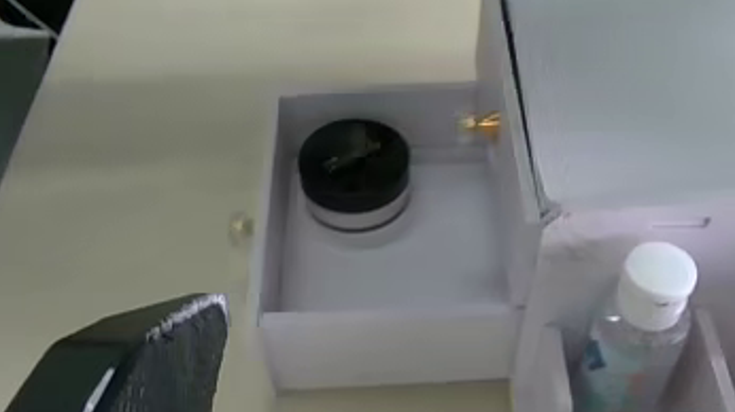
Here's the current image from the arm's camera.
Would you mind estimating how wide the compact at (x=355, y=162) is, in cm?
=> 5.0cm
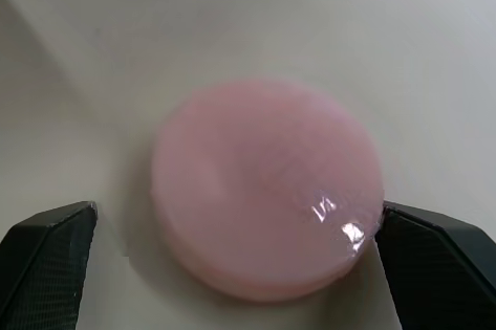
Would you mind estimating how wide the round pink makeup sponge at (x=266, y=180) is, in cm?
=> 5.2cm
